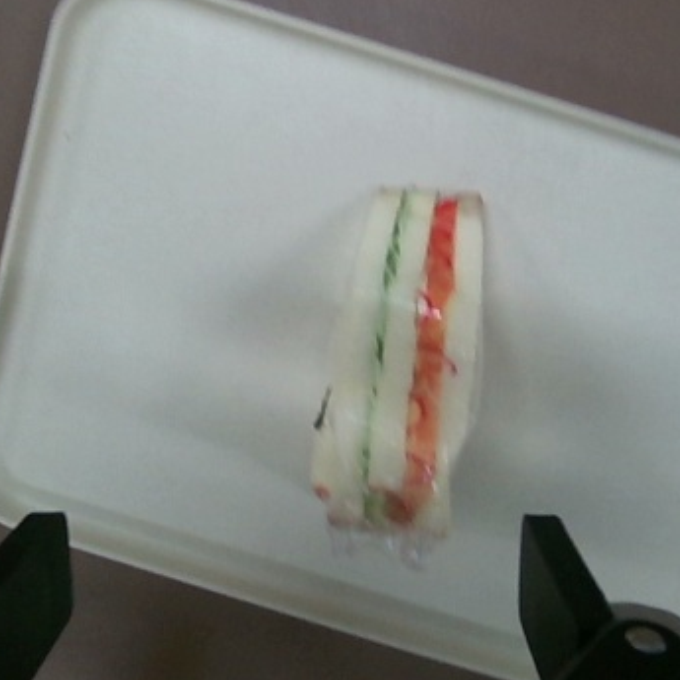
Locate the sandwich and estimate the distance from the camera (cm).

403,369, 30.7cm

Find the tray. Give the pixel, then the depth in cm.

156,192, 34.6cm

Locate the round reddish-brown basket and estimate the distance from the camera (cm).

Round reddish-brown basket not found

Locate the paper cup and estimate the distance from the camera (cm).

Not found

